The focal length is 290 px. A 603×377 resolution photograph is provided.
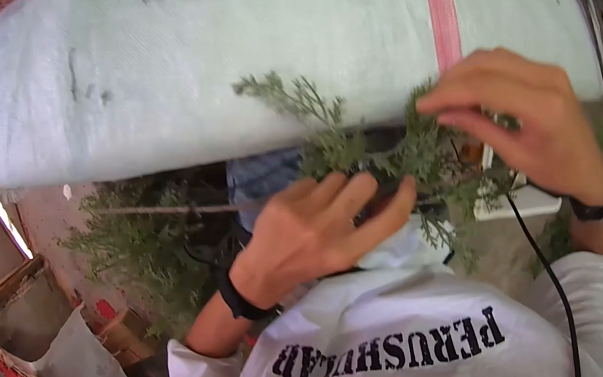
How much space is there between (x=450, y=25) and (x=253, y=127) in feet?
0.671

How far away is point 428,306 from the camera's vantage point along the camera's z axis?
0.913 feet

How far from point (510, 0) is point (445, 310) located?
0.347 m

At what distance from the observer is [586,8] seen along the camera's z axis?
18.8 centimetres

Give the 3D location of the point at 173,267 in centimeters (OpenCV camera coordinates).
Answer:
(-33.4, 21.0, 68.6)

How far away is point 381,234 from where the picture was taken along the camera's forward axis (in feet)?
0.654

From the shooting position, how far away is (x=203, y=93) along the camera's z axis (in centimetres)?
22.4

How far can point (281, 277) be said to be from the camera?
0.242 metres

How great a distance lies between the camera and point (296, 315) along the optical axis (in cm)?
31.4

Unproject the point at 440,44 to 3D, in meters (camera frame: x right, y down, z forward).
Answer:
(0.124, -0.129, 0.218)

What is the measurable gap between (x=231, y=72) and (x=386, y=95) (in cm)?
13.3

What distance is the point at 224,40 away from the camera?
212 millimetres

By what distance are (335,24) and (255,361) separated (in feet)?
1.105

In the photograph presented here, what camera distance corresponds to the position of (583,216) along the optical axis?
0.530 ft

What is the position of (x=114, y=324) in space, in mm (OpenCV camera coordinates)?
(-899, 662, 1053)

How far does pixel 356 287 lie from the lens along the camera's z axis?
0.338 metres
